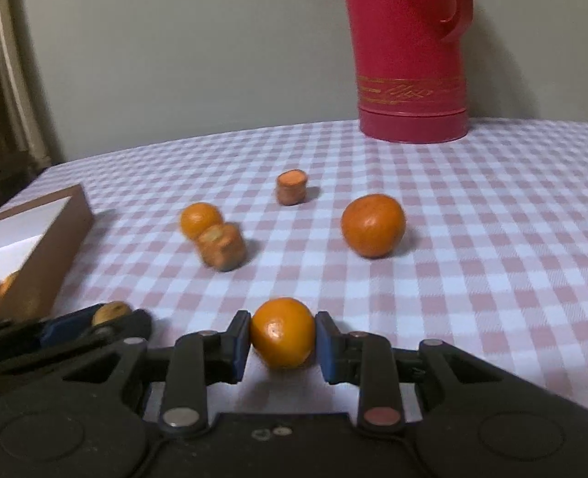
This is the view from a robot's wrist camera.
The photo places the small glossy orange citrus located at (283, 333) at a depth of 12.9 centimetres.
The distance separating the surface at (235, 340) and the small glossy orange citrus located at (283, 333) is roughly 2.6 centimetres.
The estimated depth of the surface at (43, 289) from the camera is 21.0 centimetres.
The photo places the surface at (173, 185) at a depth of 38.1 centimetres.
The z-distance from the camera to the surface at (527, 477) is 3.4 centimetres.
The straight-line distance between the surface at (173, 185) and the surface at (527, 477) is 40.3 centimetres.
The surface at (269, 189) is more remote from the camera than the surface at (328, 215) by 5.8 centimetres.
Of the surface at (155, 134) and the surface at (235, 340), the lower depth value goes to the surface at (235, 340).
